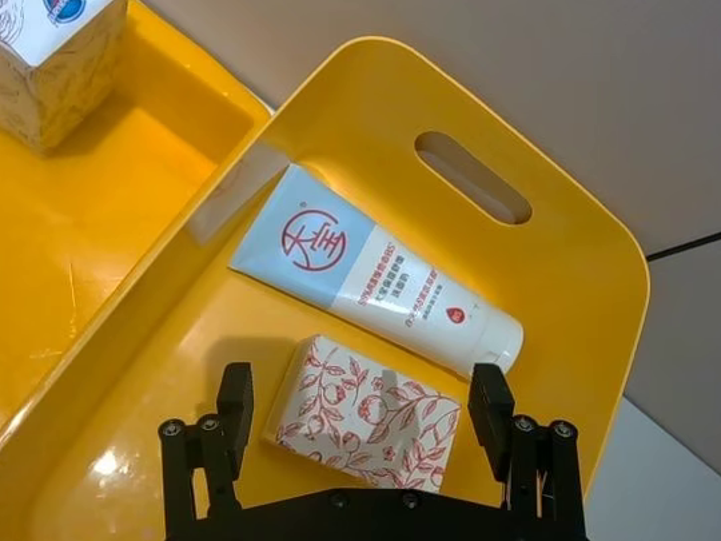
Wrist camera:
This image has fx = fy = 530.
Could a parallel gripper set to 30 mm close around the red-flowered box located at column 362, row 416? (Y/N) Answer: N
